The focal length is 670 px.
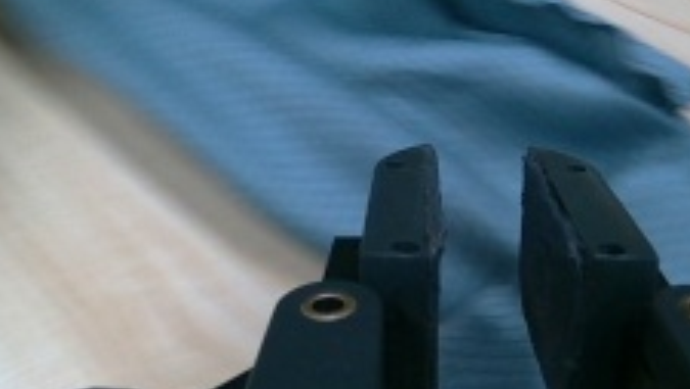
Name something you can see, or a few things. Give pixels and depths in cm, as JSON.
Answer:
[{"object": "cloth", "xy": [283, 16], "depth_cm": 18.7}]

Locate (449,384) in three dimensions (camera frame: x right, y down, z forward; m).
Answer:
(0.018, 0.032, 0.112)

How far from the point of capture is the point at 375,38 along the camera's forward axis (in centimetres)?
17.9

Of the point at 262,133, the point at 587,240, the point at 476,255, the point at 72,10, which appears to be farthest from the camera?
the point at 72,10

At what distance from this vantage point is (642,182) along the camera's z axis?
0.151 metres

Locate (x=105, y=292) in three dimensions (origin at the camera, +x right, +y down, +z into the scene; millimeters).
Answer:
(-51, 21, 153)

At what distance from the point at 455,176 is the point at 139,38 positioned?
0.092m

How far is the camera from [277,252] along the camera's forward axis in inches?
5.99

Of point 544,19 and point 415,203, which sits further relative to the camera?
point 544,19

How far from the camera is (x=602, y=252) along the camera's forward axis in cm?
7.4

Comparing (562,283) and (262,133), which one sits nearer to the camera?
(562,283)

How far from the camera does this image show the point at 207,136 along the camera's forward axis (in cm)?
16.8

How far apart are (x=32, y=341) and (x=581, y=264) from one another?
0.395 feet

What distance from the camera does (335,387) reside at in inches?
2.37

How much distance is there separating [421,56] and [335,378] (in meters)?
0.119

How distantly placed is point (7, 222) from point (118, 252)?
2.8cm

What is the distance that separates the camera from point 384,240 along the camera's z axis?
7.8cm

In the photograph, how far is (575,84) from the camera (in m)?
0.155
